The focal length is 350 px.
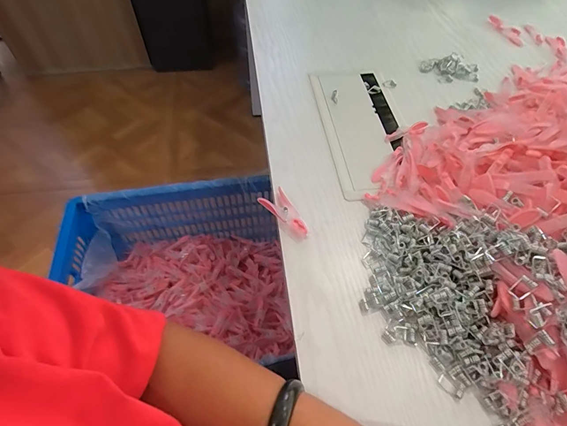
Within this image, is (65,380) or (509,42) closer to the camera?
(65,380)

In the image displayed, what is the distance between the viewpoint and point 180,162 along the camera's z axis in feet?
5.192

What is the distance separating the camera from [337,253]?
0.421 metres

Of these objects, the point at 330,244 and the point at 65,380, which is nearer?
the point at 65,380

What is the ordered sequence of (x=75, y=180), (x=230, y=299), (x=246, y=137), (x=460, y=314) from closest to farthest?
(x=460, y=314) → (x=230, y=299) → (x=75, y=180) → (x=246, y=137)

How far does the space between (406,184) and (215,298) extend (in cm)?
61.7

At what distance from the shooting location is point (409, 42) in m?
0.766

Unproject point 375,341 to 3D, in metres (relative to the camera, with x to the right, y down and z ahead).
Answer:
(0.095, 0.134, 0.362)

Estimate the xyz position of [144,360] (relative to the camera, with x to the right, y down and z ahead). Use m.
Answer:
(-0.107, 0.114, 0.270)

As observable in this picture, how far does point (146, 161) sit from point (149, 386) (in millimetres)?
1365

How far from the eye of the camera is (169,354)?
296 mm

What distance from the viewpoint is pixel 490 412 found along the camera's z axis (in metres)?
0.322

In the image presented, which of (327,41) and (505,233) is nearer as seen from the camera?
(505,233)

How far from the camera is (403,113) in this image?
591 mm

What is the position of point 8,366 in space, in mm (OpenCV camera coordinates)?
(-144, 80, 183)

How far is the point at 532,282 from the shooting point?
0.322m

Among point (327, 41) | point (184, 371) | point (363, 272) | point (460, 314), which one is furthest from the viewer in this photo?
point (327, 41)

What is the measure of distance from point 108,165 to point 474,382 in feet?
4.739

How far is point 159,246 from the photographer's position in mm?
1048

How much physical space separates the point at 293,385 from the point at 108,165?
1.368 metres

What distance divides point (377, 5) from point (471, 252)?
783 mm

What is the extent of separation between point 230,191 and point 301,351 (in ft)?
2.115

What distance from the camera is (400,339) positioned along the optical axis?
361 millimetres
